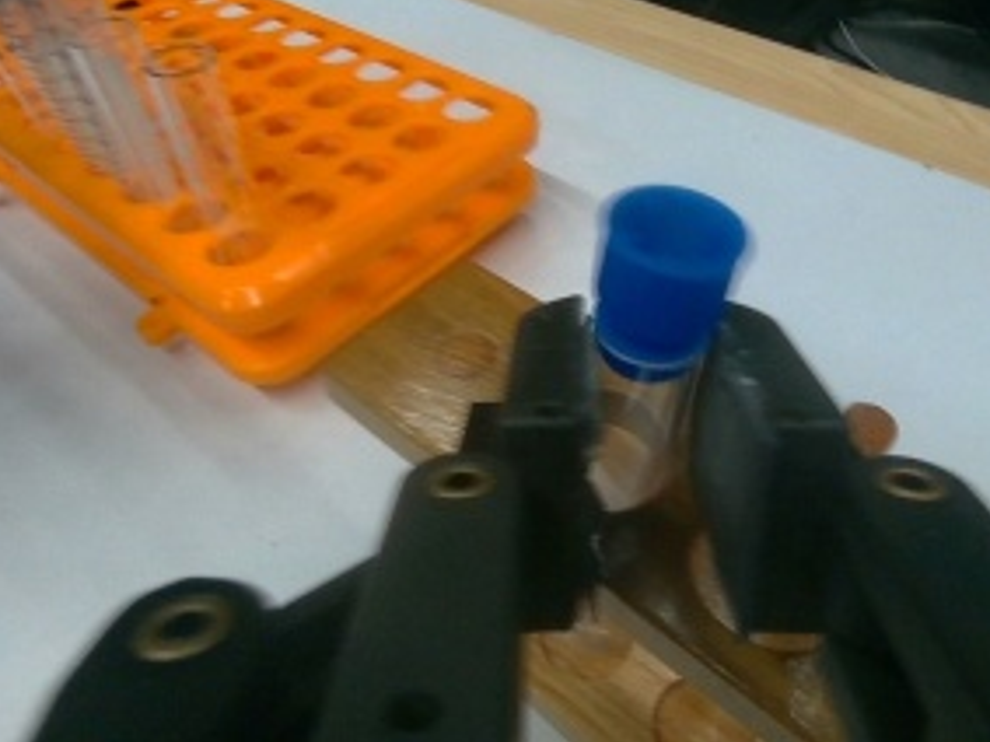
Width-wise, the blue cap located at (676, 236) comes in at 0.5 inches.
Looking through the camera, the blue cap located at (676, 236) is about 3.0 inches away.
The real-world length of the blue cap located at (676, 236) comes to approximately 0.8 inches.
